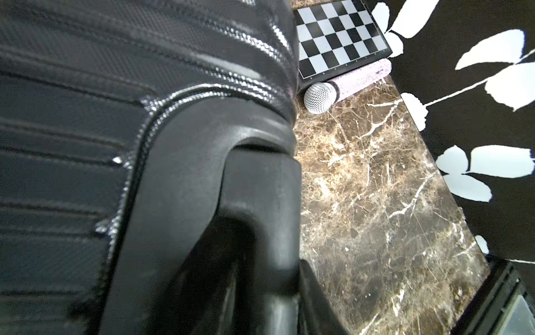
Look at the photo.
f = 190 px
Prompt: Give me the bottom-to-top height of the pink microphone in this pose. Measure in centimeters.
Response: 4.5 centimeters.

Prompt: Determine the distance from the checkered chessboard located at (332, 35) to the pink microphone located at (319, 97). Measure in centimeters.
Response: 14.6 centimeters.

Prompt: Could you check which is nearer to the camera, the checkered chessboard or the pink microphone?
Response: The pink microphone.

